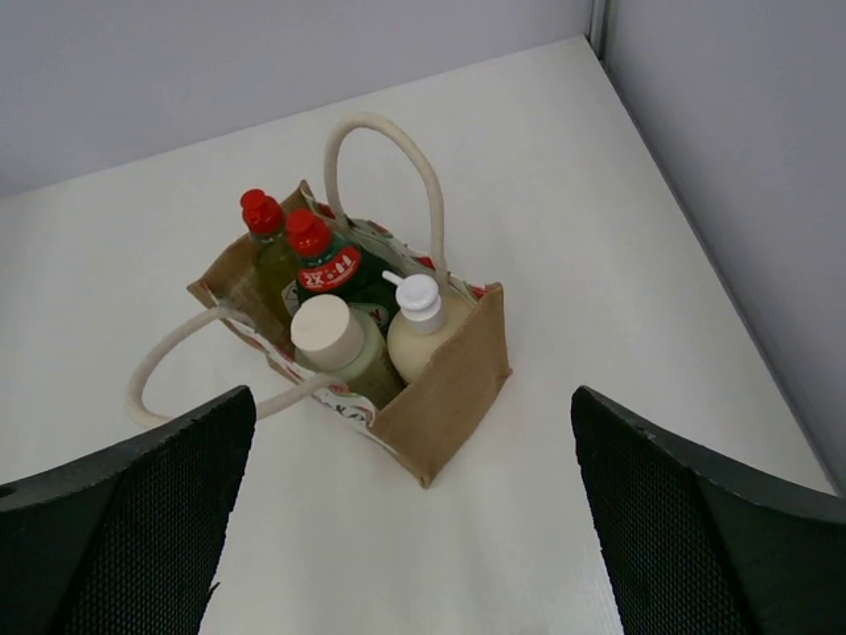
Teleop here, how wide is the white cap at 327,334 so I can set the jaws? Answer in a sentence.
It measures about 5.6 cm.
Jaw opening for the red cap at 309,237? Answer in a sentence.
I'd estimate 3.1 cm.
What's the z-distance of the canvas bag from the camera? Answer in a sentence.
I'd estimate 39.6 cm.
